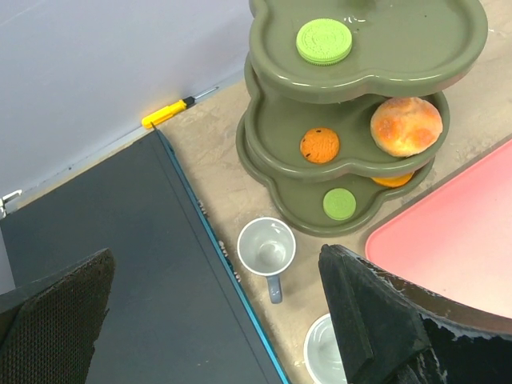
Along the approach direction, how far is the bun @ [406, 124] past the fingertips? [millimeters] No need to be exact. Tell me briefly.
Roughly 193 millimeters ahead of the tips.
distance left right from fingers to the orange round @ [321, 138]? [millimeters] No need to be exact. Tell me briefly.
Around 95 millimeters right.
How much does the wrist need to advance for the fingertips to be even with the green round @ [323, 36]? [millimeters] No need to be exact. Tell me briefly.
Roughly 198 millimeters.
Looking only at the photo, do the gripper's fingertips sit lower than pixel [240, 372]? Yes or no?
No.
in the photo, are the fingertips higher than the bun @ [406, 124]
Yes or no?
No.
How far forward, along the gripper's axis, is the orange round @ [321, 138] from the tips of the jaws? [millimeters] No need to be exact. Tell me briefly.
Looks like 214 millimeters.
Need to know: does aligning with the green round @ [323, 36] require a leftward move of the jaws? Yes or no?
no
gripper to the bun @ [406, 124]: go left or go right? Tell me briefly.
Confirmed: right.
